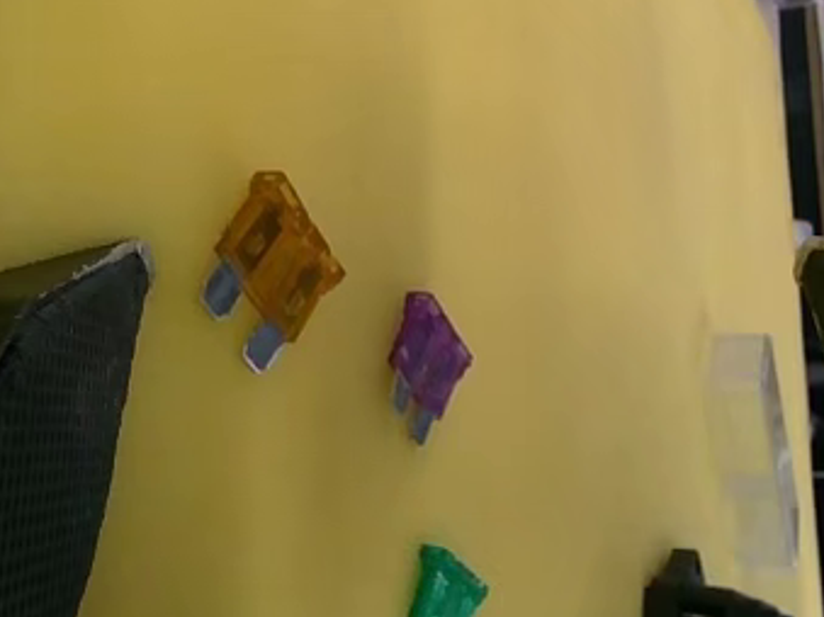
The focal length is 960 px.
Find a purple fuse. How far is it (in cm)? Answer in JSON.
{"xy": [431, 355], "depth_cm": 14.9}
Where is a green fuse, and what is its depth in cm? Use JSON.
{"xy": [446, 608], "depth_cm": 14.6}
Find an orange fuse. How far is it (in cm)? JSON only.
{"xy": [271, 263], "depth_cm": 11.6}
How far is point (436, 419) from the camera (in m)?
0.15
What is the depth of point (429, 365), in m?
0.15
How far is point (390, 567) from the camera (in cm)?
13.7
